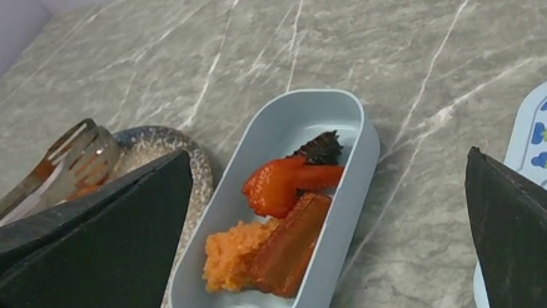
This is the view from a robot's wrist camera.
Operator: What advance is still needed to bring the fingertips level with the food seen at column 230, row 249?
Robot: About 2.0 inches.
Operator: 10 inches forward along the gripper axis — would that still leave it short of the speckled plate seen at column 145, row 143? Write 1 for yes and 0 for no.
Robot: 0
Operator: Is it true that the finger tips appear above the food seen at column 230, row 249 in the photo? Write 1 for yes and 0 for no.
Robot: 1.
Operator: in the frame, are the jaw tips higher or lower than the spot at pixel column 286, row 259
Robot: Higher.
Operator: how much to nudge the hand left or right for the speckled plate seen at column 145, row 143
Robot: 7.4 inches left.
